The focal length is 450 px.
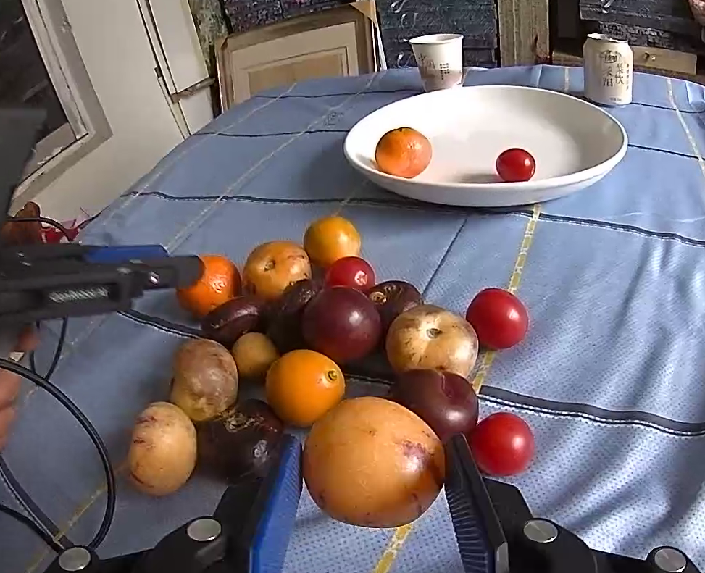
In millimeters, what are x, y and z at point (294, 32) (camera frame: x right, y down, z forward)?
(-211, -900, 1383)

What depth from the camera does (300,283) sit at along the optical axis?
24.4 centimetres

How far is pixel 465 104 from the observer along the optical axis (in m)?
0.466

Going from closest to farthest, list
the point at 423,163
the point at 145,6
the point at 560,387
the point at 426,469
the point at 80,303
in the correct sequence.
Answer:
the point at 426,469 → the point at 80,303 → the point at 560,387 → the point at 423,163 → the point at 145,6

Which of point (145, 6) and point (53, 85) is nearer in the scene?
point (53, 85)

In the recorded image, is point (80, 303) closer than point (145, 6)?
Yes

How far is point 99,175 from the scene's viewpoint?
4.219ft

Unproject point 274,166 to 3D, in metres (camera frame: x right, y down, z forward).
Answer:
(-0.087, -0.136, 0.486)

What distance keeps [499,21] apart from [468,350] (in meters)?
1.381

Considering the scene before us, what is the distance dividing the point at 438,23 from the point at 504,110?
3.481 ft

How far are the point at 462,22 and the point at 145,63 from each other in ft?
3.574

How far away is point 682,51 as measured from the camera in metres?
0.927

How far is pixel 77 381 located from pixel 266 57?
4.858ft

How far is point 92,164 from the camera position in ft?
4.121

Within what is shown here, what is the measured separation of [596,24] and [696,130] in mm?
926

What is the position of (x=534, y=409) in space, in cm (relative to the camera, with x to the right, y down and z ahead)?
(8.6, 5.7, 19.3)

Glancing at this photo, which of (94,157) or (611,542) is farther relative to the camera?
(94,157)

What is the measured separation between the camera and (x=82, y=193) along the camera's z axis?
1.242 metres

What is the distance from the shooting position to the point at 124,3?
3.891 ft

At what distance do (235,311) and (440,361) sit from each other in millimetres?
116

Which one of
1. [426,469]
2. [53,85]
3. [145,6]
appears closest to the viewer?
[426,469]

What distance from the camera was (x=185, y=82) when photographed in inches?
59.49

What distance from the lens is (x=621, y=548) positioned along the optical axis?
4.99 inches
